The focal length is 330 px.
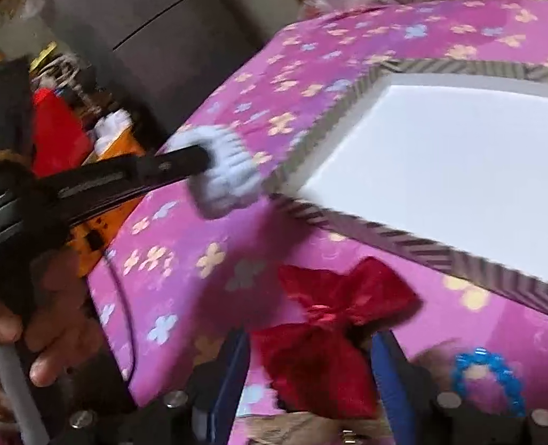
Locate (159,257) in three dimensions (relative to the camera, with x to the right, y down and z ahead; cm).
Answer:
(-15.2, 4.3, 41.0)

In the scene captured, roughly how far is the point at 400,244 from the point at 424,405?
137 mm

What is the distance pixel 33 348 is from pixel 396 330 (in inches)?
8.53

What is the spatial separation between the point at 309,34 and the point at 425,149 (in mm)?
588

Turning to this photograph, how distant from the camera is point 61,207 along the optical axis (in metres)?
0.124

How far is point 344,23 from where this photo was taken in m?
0.684

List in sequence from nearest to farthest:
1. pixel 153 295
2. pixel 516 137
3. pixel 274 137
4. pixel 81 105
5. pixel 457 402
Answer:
1. pixel 457 402
2. pixel 516 137
3. pixel 153 295
4. pixel 274 137
5. pixel 81 105

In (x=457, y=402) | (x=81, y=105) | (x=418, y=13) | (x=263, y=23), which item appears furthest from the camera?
(x=263, y=23)

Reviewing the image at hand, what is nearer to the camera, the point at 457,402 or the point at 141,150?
the point at 457,402

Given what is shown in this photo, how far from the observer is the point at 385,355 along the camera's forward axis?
9.7cm

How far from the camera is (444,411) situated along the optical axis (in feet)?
0.206

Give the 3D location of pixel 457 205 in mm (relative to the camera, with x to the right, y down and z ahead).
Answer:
(134, -15, 213)

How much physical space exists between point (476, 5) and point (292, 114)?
453mm

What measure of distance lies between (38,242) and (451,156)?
0.296 m

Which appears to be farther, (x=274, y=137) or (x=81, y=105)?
(x=81, y=105)

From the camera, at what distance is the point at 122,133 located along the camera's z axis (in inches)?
21.30

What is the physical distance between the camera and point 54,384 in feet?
0.456

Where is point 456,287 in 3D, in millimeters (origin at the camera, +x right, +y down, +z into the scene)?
(113, 39, 177)

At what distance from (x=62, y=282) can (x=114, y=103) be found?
1509 mm

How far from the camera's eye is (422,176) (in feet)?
0.816

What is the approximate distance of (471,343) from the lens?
0.493 ft

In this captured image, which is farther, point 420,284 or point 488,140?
point 488,140

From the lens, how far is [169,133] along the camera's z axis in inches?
51.69
